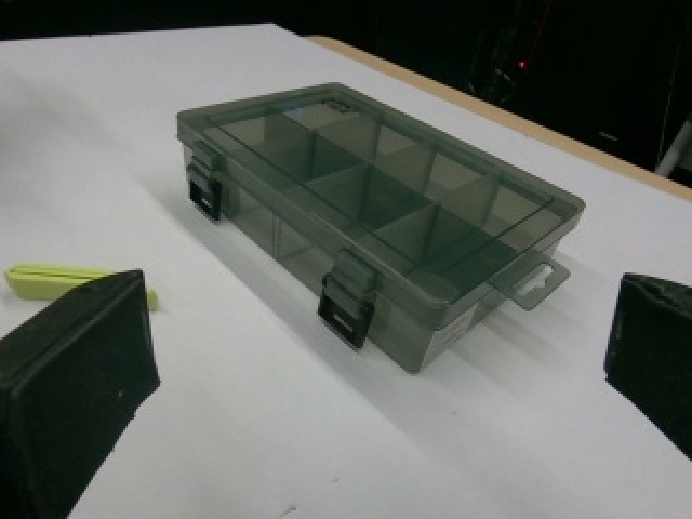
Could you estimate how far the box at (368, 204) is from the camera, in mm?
275 millimetres
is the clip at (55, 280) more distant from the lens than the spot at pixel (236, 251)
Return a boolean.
false
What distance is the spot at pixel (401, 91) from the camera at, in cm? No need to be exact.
49 centimetres
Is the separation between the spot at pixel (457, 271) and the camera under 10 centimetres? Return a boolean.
false
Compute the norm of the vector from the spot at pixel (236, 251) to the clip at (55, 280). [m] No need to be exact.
0.09 metres
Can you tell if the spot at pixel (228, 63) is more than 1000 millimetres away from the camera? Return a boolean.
false
